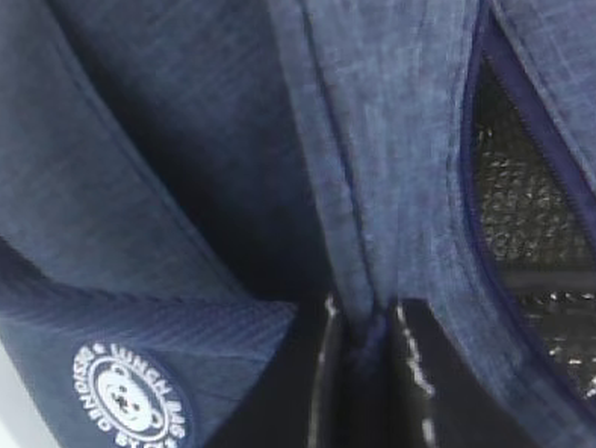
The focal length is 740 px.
am i right that the spot at pixel (x=368, y=336) is further from camera than the spot at pixel (x=525, y=84)
no
Could you estimate how far the spot at pixel (x=360, y=286) is from the camera? I need it in millimeters. No need to be exact.
103
Which one's nearer, the spot at pixel (x=504, y=50) or the spot at pixel (x=329, y=147)?
spot at pixel (x=329, y=147)
Depth to the spot at pixel (x=498, y=59), please. I need it in millimeters. No need to be exact.
135
How far off is the spot at pixel (x=540, y=3) from whoever took this picture? I need it in millimeters. No need to be exact.
135
